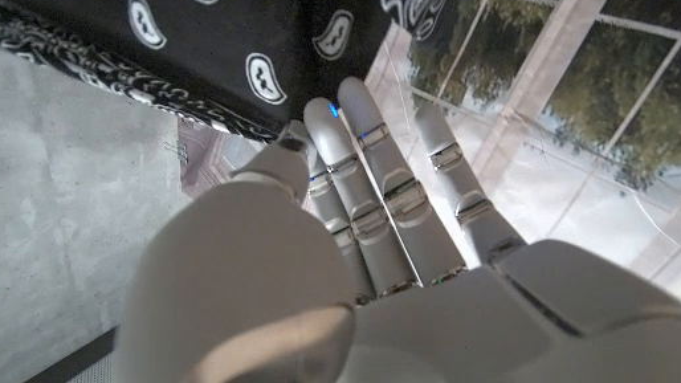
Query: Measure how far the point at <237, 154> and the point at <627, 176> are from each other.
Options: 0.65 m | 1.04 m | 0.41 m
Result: 0.65 m
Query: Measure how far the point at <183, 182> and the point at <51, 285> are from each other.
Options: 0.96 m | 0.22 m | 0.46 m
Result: 0.46 m
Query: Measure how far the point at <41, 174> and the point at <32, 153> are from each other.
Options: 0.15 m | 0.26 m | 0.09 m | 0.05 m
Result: 0.05 m
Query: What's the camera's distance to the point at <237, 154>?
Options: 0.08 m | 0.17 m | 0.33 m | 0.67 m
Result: 0.67 m
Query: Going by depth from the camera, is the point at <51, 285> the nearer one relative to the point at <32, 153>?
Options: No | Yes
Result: No
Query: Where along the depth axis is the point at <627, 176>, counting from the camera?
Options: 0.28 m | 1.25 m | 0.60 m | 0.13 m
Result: 0.28 m
